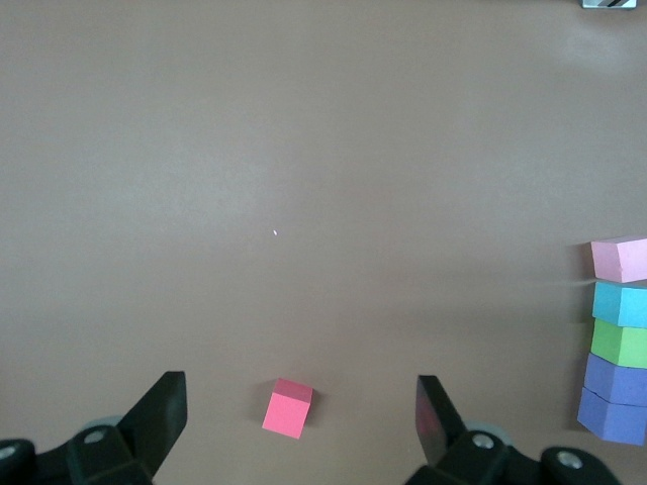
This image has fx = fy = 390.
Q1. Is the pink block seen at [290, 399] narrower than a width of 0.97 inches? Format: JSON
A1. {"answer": false}

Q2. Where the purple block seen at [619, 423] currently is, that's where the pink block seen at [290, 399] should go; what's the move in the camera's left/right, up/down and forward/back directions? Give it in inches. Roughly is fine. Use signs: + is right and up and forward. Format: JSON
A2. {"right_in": 20, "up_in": -1, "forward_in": 0}

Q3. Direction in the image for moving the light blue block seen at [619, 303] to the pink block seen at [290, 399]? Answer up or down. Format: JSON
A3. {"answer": "down"}

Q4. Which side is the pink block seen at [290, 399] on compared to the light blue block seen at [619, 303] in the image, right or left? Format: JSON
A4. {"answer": "left"}

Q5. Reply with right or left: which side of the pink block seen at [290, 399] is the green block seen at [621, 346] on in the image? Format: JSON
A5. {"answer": "right"}

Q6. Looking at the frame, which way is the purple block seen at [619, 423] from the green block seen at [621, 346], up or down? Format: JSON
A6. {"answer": "down"}

